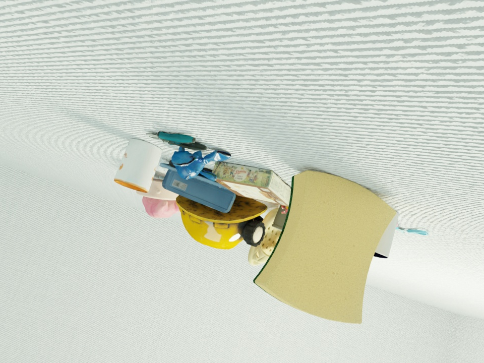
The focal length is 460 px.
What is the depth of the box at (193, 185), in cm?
115.8
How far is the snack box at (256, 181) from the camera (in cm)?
104.2
